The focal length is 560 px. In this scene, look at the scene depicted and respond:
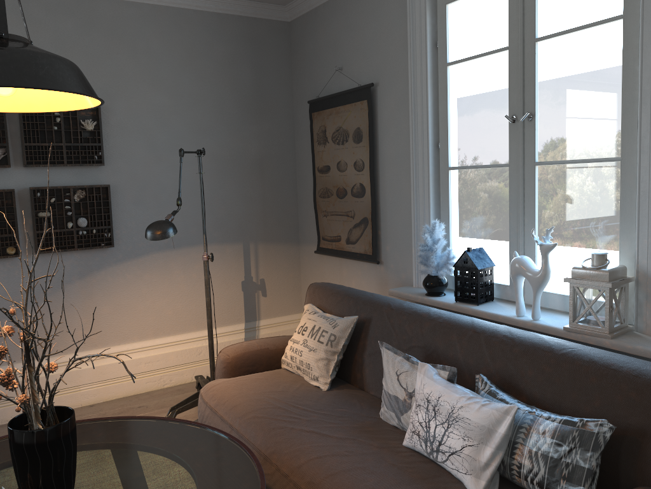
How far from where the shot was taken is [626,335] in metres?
2.19

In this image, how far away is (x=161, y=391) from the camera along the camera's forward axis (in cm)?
393

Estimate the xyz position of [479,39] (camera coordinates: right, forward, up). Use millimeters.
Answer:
(779, 2850, 1018)

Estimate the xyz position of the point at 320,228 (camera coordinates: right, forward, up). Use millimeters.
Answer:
(-35, 4194, 89)

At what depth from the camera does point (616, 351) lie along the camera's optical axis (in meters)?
2.32

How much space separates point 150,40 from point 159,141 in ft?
2.21

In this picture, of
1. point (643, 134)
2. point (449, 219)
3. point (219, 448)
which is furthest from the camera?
point (449, 219)

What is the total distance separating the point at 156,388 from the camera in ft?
13.0

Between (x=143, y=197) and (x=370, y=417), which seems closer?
(x=370, y=417)

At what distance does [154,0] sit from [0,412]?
283 cm

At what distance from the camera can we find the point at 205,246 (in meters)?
3.31

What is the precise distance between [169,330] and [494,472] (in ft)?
9.28

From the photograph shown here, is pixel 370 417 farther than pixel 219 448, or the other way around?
pixel 370 417

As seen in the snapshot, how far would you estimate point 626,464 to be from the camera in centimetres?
164

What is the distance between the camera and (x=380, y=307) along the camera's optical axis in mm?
2710

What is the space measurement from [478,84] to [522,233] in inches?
31.6

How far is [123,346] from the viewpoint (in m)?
3.87

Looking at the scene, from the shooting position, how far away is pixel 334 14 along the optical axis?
385 cm

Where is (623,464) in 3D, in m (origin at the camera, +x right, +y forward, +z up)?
(0.87, 1.65, -0.65)

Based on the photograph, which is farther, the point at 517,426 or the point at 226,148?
the point at 226,148

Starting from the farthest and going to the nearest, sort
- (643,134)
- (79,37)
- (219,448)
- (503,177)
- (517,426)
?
(79,37)
(503,177)
(643,134)
(219,448)
(517,426)

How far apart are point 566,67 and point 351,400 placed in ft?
5.73

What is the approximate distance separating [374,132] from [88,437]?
2365mm
